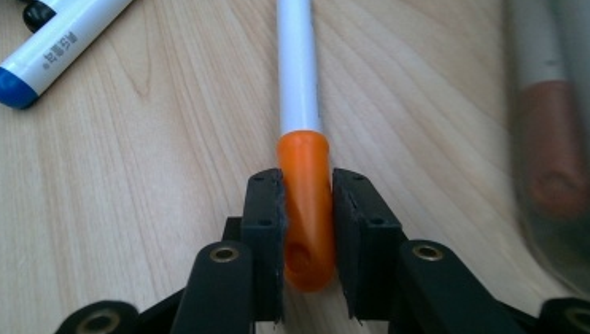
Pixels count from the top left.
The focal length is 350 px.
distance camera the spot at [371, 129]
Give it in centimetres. Roughly 13.2 centimetres.
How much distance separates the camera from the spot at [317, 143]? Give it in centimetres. Roughly 9.5 centimetres from the viewpoint.
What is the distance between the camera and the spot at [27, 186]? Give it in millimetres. Maybe 115 millimetres.
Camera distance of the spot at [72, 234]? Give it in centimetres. The depth is 10.8 centimetres.
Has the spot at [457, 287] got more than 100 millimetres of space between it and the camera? Nope.
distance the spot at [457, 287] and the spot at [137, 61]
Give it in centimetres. roughly 14.0 centimetres
